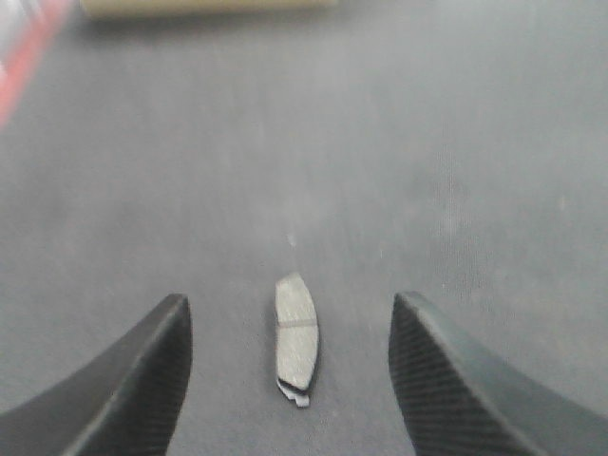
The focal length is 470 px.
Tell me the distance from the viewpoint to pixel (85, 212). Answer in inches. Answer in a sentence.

Seen from the camera, pixel (85, 212) lies at a depth of 20.1 in.

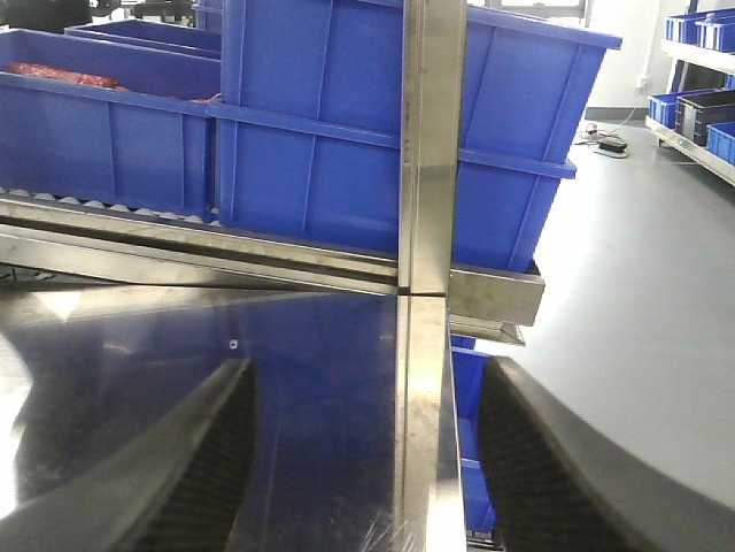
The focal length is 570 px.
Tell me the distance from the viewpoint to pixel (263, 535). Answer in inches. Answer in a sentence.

Seen from the camera, pixel (263, 535) lies at a depth of 15.7 in.

